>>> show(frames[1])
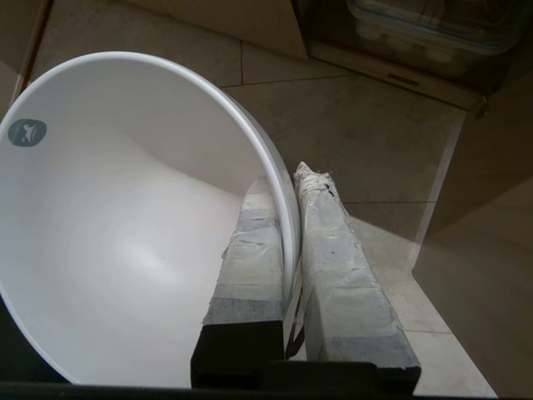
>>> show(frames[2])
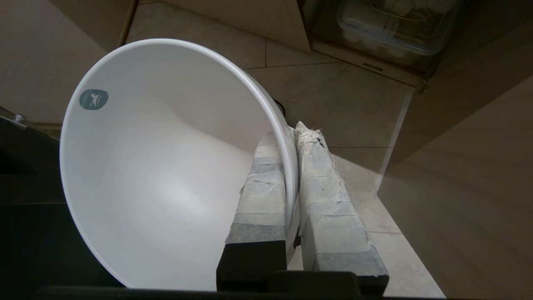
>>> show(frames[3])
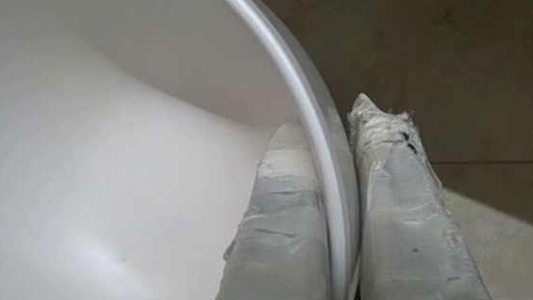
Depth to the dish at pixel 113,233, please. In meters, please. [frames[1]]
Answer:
roughly 0.167 metres
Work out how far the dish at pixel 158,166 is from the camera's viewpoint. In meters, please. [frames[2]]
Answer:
roughly 0.166 metres
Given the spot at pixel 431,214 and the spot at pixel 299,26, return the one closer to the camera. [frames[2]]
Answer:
the spot at pixel 431,214
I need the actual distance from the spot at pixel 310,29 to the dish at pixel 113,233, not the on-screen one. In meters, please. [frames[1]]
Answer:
roughly 0.822 metres
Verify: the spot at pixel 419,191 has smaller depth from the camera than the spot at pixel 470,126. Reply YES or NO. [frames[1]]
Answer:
NO
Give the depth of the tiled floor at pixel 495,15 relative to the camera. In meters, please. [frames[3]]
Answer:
roughly 0.750 metres
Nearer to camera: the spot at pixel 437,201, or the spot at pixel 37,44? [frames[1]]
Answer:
the spot at pixel 437,201
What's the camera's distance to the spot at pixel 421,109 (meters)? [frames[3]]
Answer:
roughly 0.768 metres
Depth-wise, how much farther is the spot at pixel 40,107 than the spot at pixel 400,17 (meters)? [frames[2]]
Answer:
roughly 0.324 metres
